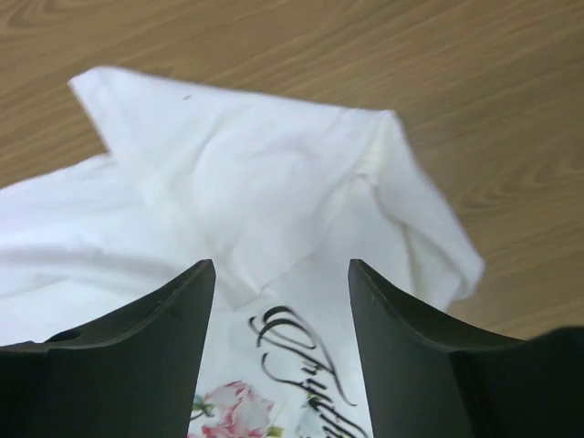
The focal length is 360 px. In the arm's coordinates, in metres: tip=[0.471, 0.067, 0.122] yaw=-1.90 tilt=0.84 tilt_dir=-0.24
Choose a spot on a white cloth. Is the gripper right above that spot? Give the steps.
White cloth: at (280, 189)
Going straight down, the gripper lands at: (301, 243)
Gap right in the picture ≈ -0.014 m
Gap up in the picture ≈ 0.038 m
Picture right, in the arm's axes = (cos(yaw), sin(yaw)) = (cos(-1.90), sin(-1.90)) = (-0.323, -0.946)
Picture up, in the arm's axes = (-sin(yaw), cos(yaw)) = (0.946, -0.323)
Move = gap right · picture right + gap up · picture up = -0.014 · (-0.323, -0.946) + 0.038 · (0.946, -0.323) = (0.040, 0.001) m
Target = tip + move = (0.471, 0.067) + (0.040, 0.001) = (0.511, 0.068) m
Length of the move = √(0.040² + 0.001²) = 0.040 m
Lined up (within 0.02 m)? 0.040 ≥ 0.02, so no
